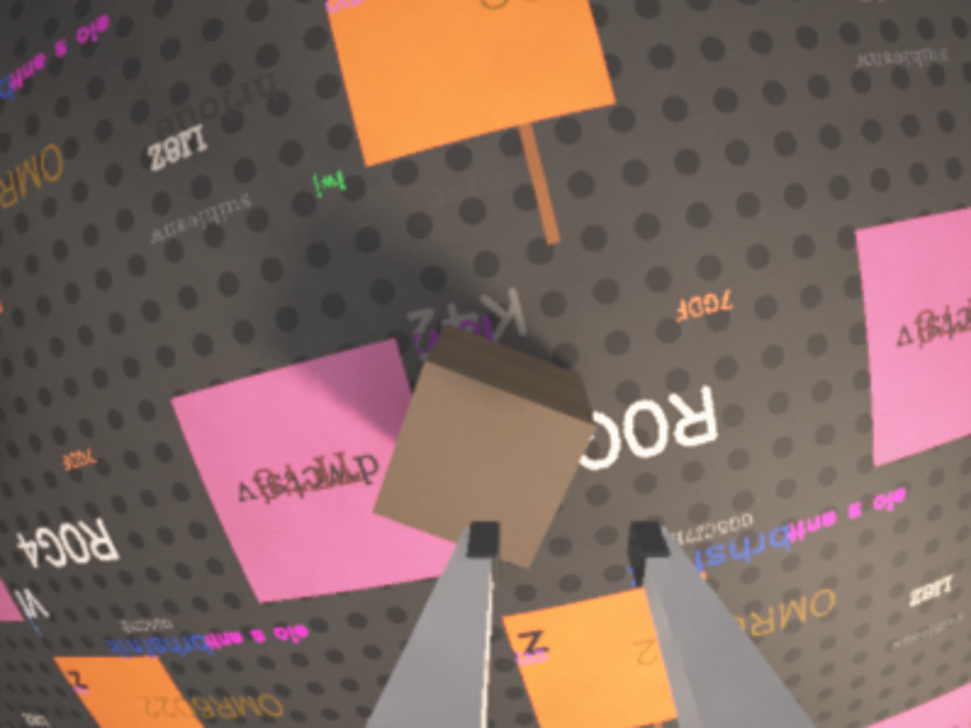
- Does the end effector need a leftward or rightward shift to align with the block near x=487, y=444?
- left
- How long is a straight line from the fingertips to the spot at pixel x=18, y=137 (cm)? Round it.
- 26 centimetres
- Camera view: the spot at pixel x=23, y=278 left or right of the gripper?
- left
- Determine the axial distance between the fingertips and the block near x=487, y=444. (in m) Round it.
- 0.03 metres
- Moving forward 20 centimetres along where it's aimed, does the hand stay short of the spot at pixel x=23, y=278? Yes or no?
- no
